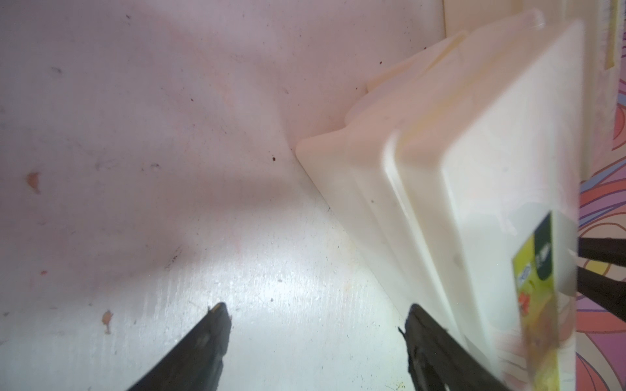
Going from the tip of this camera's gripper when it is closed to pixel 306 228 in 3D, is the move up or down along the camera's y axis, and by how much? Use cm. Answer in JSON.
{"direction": "up", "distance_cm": 2.8}

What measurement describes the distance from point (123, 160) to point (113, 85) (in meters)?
0.030

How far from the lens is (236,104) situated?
4.57 inches

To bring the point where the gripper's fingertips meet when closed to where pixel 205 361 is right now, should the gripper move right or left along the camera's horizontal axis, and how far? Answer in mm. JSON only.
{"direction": "left", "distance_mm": 39}

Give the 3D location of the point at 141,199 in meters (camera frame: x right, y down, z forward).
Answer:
(-0.080, 0.003, 0.101)

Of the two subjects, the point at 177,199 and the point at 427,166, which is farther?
the point at 177,199

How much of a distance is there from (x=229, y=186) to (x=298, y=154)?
43 millimetres

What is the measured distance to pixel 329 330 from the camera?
0.167 metres

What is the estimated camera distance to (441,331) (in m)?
0.074

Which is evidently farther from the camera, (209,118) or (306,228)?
(306,228)

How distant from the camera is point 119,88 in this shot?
0.093m

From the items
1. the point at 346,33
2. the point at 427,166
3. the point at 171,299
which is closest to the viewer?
the point at 427,166

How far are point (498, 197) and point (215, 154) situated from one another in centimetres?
12.3

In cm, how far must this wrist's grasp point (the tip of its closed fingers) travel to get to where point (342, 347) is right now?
10.8

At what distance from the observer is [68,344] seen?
0.310 feet

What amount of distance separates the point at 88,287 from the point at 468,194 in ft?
0.505

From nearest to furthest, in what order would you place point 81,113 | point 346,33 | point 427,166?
point 427,166, point 81,113, point 346,33

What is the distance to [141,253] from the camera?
10.4cm

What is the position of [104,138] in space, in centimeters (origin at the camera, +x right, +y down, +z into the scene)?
(-8.9, -2.1, 9.3)

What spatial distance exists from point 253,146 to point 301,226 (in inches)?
2.24

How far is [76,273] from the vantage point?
0.306 feet

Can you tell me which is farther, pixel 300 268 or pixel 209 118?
pixel 300 268

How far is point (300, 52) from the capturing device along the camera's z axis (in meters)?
0.130

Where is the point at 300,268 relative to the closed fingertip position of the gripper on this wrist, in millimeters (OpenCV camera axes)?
(-9, -2, 53)

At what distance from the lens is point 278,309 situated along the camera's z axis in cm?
14.3

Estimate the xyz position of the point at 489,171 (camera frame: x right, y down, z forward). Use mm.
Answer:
(56, -6, 69)

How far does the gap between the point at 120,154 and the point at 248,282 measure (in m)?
0.088
